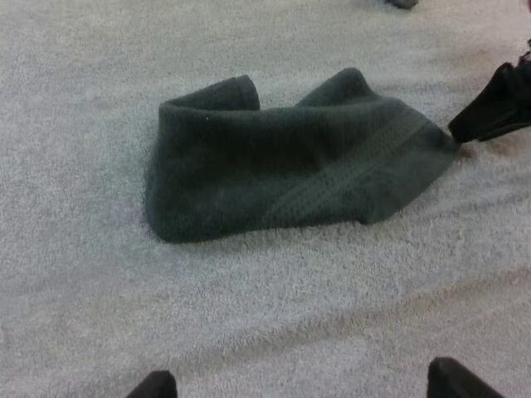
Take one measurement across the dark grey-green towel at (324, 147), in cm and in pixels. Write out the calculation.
Actual span ≈ 22.3 cm
Endpoints: (148, 165), (448, 135)
Apparent span = √((448 - 148)² + (165 - 135)²) = 301 px
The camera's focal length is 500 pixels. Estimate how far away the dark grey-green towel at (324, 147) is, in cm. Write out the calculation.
Distance = focal length · actual span / apparent span = 500 · 22.3 / 301 = 37.0 cm
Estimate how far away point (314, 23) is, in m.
0.42
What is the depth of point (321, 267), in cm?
31.8
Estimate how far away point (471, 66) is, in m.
0.44
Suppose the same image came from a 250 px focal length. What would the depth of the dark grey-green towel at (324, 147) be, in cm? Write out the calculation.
Distance = focal length · actual span / apparent span = 250 · 22.3 / 301 = 18.5 cm
